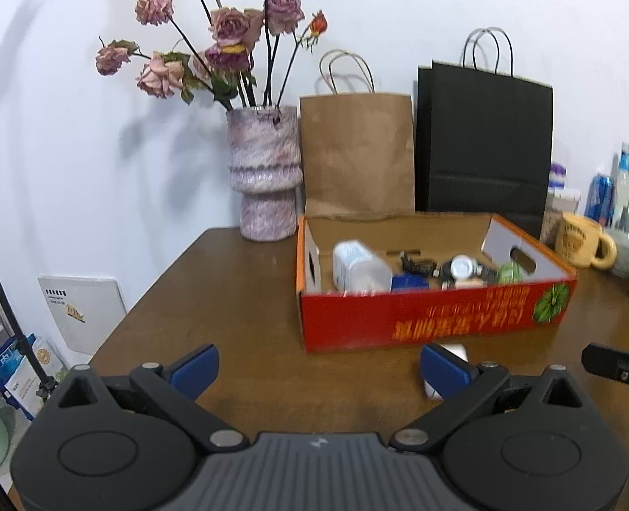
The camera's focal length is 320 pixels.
Input: How far away does point <404, 59> sit from the point where this was shot?
Output: 51.6 centimetres
Input: how far point <360, 404> from point <404, 59>
Output: 59.5 centimetres
Input: How far is point <360, 404> from me, looking through this camera?
Output: 24.1 centimetres
Input: i need the depth for point <217, 312>
Output: 37.3 centimetres
Input: point <477, 178> vs point <149, 141>, which is further away
Output: Point <149, 141>
